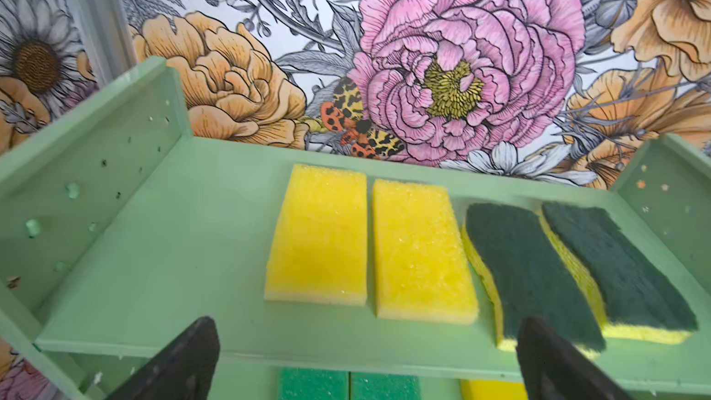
Query: With the picture turned half a revolution, where would the gripper lie relative to the resting sponge at [642, 309], right or left?
Result: right
Query: If my eyes are on the yellow sponge at [318, 262] and I'm where the camera is, should I glance left or right to spot the resting sponge at [642, 309]?
Result: right
